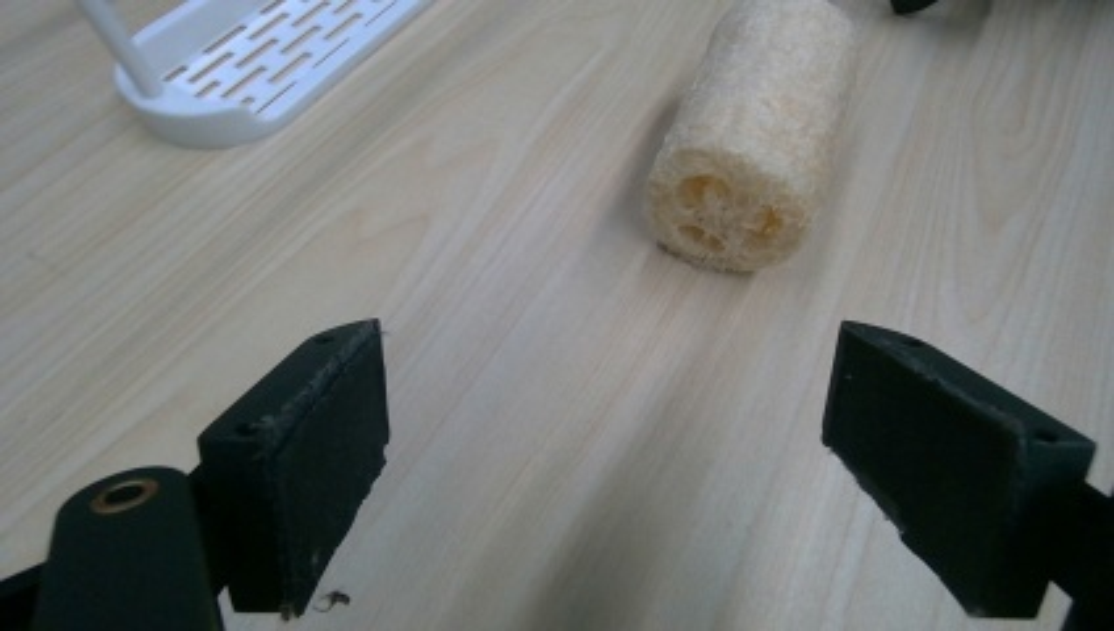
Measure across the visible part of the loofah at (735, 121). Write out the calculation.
True span: about 4.4 cm
Edges: (683, 97), (826, 163)
Apparent span = sqrt((826 - 683)^2 + (163 - 97)^2) = 157 px
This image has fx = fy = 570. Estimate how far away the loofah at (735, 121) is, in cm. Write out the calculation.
Distance from the camera = focal length * true span / apparent span = 570 * 4.4 / 157 = 16.0 cm
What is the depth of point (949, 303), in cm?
17.8
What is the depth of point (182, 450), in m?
0.15
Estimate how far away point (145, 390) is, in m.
0.16
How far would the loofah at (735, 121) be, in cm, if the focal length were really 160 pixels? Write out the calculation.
Distance from the camera = focal length * true span / apparent span = 160 * 4.4 / 157 = 4.5 cm
